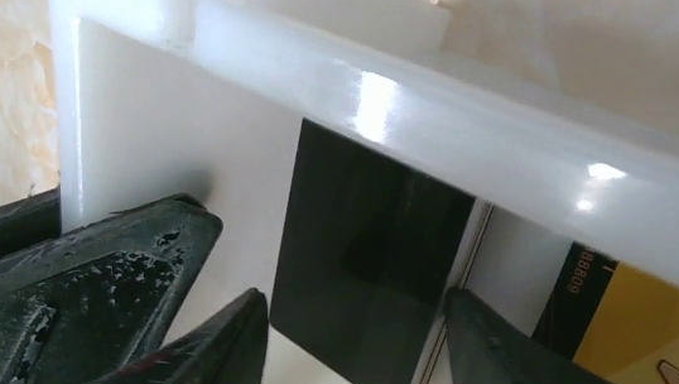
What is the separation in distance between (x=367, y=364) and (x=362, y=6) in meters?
0.097

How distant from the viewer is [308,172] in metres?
0.143

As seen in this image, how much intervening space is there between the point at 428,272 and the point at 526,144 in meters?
0.077

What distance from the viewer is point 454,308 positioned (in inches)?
5.15

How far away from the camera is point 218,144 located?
125mm

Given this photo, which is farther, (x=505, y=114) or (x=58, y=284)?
(x=58, y=284)

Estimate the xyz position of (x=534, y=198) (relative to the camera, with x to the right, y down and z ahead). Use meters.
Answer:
(0.023, 0.001, 0.063)

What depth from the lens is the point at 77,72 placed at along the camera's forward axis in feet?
0.316

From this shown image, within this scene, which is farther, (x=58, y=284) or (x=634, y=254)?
(x=58, y=284)

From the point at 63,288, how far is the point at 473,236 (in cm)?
9.2

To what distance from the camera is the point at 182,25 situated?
8.0 centimetres

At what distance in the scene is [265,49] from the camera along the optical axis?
0.076 meters

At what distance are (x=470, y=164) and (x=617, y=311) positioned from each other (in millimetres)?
76

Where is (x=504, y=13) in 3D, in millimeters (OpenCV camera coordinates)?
(39, -42, 128)

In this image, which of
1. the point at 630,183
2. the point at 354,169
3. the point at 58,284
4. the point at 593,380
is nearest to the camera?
the point at 630,183

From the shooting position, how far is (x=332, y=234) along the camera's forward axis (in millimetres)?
146

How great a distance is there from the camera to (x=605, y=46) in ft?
0.381

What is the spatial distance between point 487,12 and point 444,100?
0.076 meters

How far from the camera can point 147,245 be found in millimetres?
113

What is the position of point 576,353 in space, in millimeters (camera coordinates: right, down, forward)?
(57, 39, 126)

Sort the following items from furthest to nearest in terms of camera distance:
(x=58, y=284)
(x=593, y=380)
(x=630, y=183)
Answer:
1. (x=58, y=284)
2. (x=593, y=380)
3. (x=630, y=183)

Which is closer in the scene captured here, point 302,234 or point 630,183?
point 630,183

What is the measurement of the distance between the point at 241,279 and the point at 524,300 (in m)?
0.079
